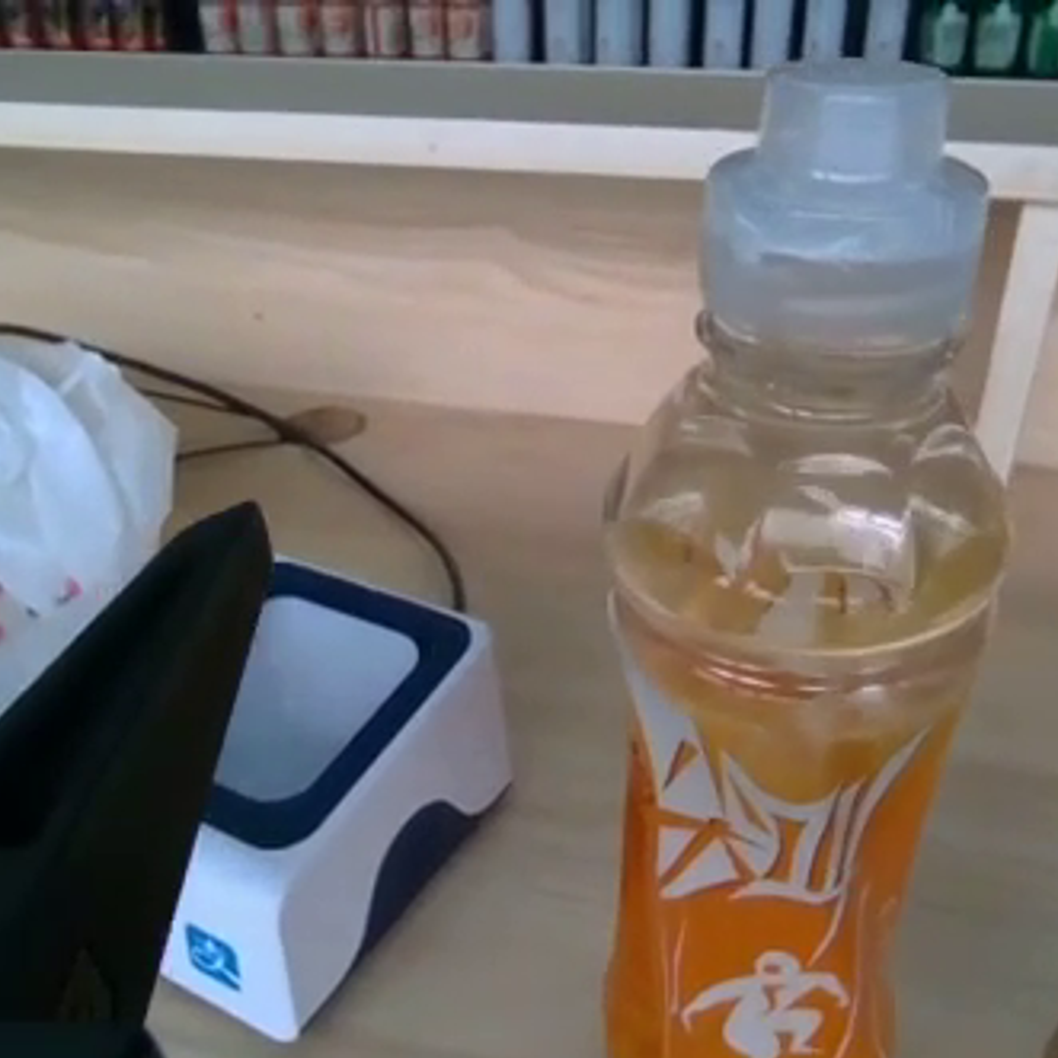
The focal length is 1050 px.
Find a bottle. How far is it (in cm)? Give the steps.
Pixel: (810, 532)
Opposite edges: (615, 580), (998, 580)
Size in pixels = 998 - 615 = 383 px
Real size ≈ 5.7 cm
Depth = focal length × real size / size in pixels = 1050 × 5.7 / 383 = 15.6 cm
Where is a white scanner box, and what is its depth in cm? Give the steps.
Pixel: (362, 768)
Opposite edges: (285, 1041), (413, 602)
Size in pixels = √((413 - 285)² + (1041 - 602)²) = 457 px
Real size ≈ 12.3 cm
Depth = focal length × real size / size in pixels = 1050 × 12.3 / 457 = 28.3 cm
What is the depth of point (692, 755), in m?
0.170
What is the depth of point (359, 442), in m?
0.563
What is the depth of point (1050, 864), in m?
0.320
